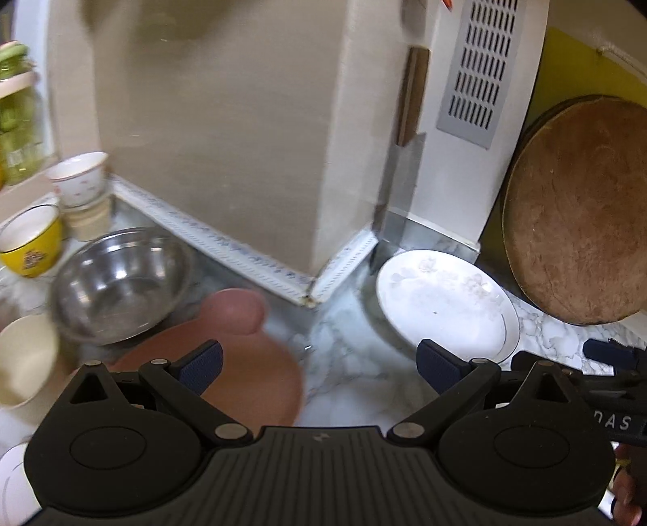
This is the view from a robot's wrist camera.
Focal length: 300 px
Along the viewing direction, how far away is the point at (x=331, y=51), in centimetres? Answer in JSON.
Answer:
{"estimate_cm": 16.5}
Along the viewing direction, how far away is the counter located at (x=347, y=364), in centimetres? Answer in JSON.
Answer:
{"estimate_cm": 30.6}
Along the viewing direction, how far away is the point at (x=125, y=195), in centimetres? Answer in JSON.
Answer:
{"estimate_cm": 40.6}
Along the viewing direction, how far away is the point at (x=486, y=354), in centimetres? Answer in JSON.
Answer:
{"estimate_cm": 33.0}
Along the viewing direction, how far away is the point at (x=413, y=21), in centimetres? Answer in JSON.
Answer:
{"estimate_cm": 22.1}
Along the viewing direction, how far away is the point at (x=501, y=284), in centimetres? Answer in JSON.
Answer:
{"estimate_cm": 44.7}
